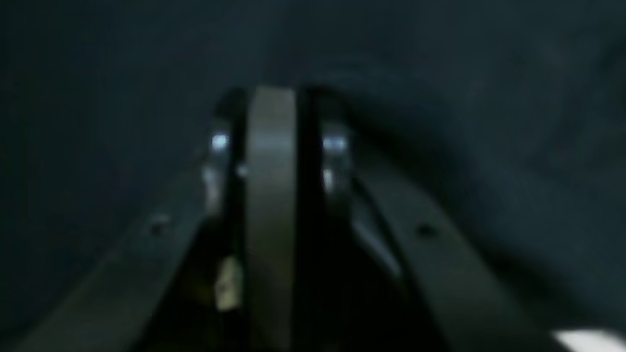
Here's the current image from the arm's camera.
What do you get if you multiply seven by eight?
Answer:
56
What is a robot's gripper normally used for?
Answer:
Grasping and holding objects
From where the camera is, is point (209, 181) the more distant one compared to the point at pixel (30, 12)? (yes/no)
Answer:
no
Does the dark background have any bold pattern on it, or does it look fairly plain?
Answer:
It looks fairly plain and dark, with only faint, blurry variations in shade.
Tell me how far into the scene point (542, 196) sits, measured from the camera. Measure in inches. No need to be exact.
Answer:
approx. 7 inches
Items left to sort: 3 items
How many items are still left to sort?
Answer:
3 items
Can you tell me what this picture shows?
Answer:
It is a very dark, blurry view of gripper-like parts around an upright grey strip, with a small pale yellowish patch and a bright white spot near the bottom.
